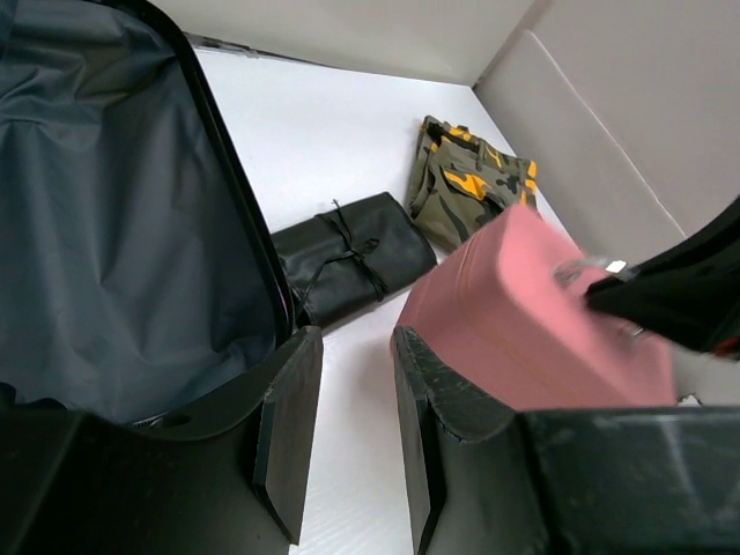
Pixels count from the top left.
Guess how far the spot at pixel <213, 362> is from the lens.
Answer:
38.3 centimeters
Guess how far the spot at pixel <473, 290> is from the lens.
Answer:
31.4 centimeters
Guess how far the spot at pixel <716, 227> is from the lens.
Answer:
29.7 centimeters
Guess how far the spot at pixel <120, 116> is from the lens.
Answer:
44.9 centimeters
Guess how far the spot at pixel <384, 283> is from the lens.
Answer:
52.4 centimeters
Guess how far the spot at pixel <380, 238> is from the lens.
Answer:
55.6 centimeters
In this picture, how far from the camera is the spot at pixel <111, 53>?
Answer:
43.5 centimeters
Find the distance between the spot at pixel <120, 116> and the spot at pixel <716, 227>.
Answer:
52.0 centimeters
